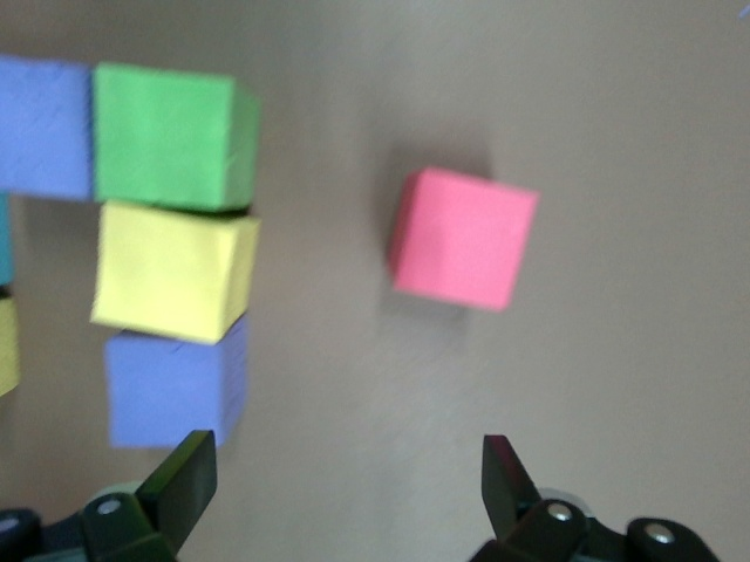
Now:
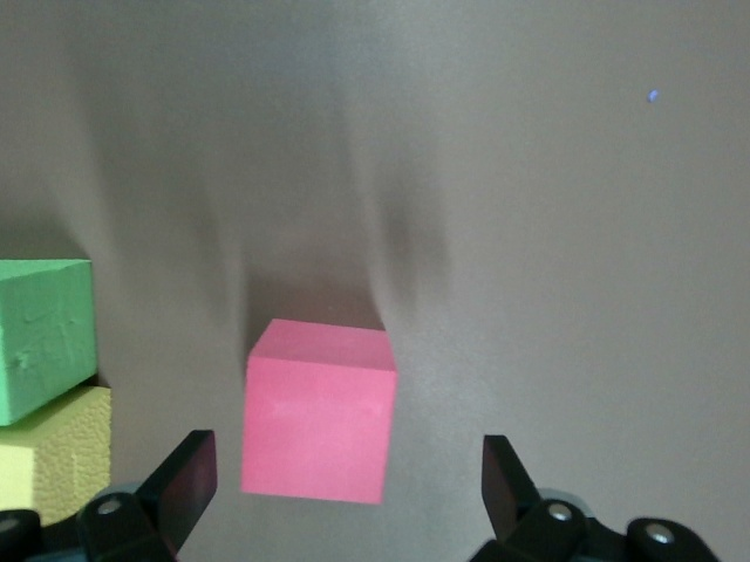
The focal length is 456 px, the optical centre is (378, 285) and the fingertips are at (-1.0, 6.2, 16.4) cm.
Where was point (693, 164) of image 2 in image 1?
out of view
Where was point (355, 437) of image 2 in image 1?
[493, 251]
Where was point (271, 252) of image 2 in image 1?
[415, 112]
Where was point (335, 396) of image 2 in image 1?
[481, 214]
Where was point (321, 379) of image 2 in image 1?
[472, 199]
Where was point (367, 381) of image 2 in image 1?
[507, 205]
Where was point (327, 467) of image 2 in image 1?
[467, 274]
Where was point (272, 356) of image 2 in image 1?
[436, 177]
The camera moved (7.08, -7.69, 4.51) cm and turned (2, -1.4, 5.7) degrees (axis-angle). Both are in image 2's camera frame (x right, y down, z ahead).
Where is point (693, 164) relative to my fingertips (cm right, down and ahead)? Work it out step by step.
Match in image 1: out of view, so can't triangulate
Depth ≈ 22.9 cm
Right of the camera ≈ 16.0 cm
Down from the camera ≈ -6.2 cm
Offset = (right, down, depth) - fingertips = (16.0, -6.2, 22.9) - (-1.0, 6.2, 16.4) = (17.0, -12.4, 6.5) cm
Is that point where the fingertips would close? no
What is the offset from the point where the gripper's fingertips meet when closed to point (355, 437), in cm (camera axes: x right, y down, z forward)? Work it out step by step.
Match in image 1: (493, 251)
Lens distortion: small
With the camera's turn undone = (493, 251) rotated by (-2, 1.4, -5.7) degrees = (501, 255)
Parallax in y = 255 - 437 = -182 px
Pixels from centre = 255 - 285 = -30 px
Depth = (focal length * move down - pixels from centre * move ahead) / parallax = (456 * (-7.69) - (-30) * 4.51) / (-182) = (-3506.64 - (-135.3)) / (-182) = -3371.34 / (-182) = 18.5 cm
Right of the camera = (x - centre x) * depth / focal length = (355 - 378) * 18.5 / 456 = -0.9 cm
Down from the camera = (y - centre y) * depth / focal length = (437 - 285) * 18.5 / 456 = 6.2 cm
Offset = (right, down, depth) - fingertips = (-0.9, 6.2, 18.5) - (-1.0, 6.2, 16.4) = (0.1, 0.0, 2.1) cm
Is that point where the fingertips would close? no
